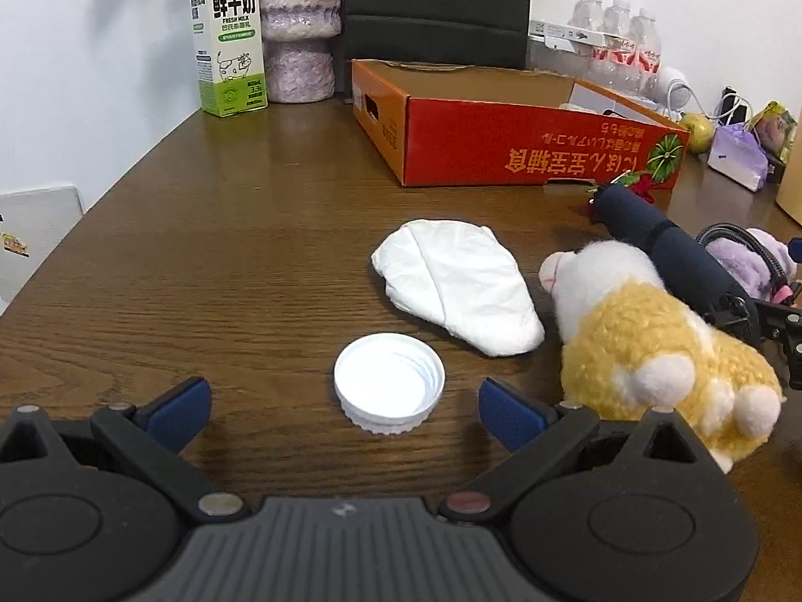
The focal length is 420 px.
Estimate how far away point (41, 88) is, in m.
0.614
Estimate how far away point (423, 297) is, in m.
0.190
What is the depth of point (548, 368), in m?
0.174
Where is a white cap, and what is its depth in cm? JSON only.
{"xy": [389, 382], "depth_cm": 15.1}
